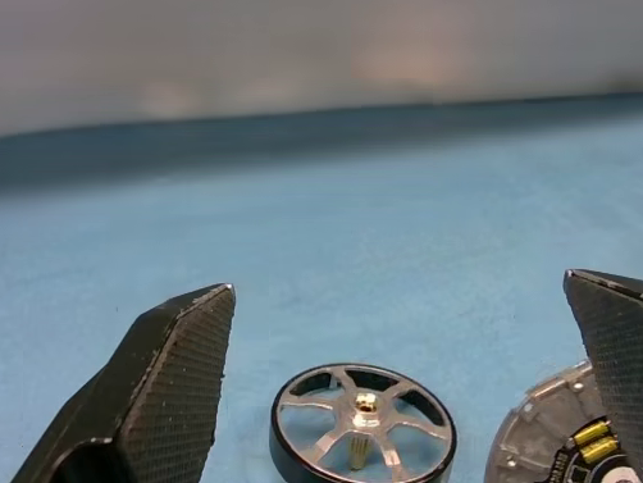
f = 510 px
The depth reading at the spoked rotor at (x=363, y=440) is 22.6 centimeters.
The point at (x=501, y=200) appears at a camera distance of 45.5 centimeters.
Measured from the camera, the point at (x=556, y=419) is 16.2 centimeters away.
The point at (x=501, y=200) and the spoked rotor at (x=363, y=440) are 30.0 centimeters apart.
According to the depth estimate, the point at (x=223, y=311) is 10.4 centimeters from the camera.
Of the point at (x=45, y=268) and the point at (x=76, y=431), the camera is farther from the point at (x=45, y=268).
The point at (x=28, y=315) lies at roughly 32.8 centimeters from the camera.
